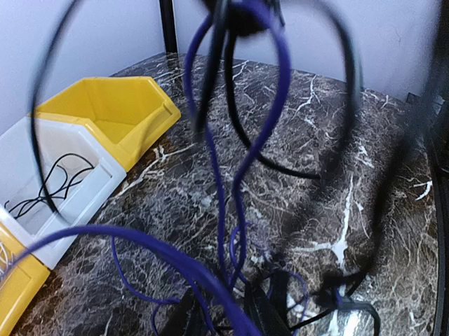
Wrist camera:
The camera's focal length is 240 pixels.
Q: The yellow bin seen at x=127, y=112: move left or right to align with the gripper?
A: Right.
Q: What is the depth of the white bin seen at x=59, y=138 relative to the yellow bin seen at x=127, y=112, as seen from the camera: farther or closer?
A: Closer.
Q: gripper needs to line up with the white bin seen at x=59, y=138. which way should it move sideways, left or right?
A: Left.
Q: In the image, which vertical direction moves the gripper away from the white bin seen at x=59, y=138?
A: Down.
